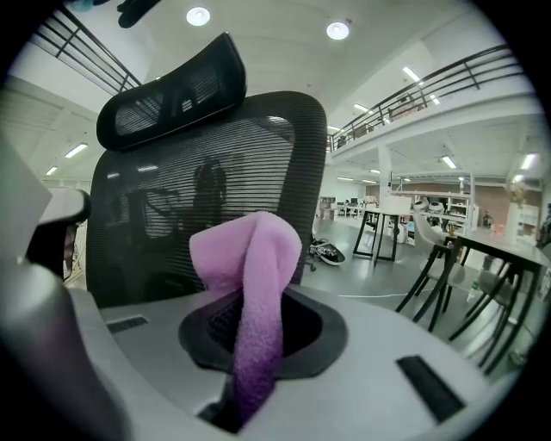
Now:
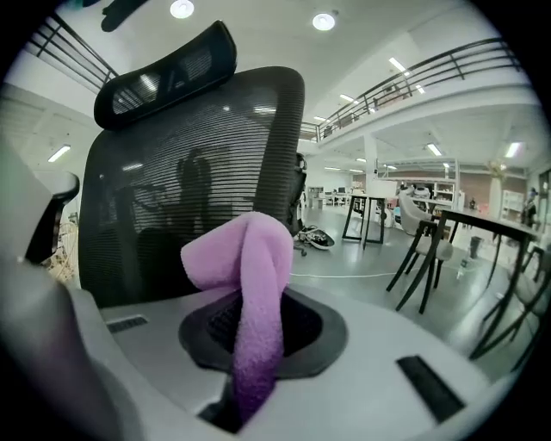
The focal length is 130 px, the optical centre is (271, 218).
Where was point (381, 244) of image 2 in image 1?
[393, 261]
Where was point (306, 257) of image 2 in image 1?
[315, 272]
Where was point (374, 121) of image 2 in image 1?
[389, 133]
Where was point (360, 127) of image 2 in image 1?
[374, 139]
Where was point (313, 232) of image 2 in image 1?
[324, 247]
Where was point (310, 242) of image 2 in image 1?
[320, 256]
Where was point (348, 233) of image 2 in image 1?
[359, 249]
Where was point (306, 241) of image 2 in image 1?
[316, 255]
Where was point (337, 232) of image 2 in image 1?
[348, 246]
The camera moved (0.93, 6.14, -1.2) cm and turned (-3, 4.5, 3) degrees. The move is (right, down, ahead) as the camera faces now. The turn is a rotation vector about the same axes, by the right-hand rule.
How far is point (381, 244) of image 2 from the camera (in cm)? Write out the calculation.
Same point in image 1: (393, 261)
Lens distortion: too large to triangulate
Depth ≈ 164.3 cm
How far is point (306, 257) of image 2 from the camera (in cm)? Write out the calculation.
Same point in image 1: (315, 272)
Lens distortion: small
Corrected for the turn = (315, 272) rotated by (3, -4.5, -3) degrees = (306, 261)
Disparity in y = 261 - 257 = 4 px, too small to triangulate
Depth ≈ 144.3 cm
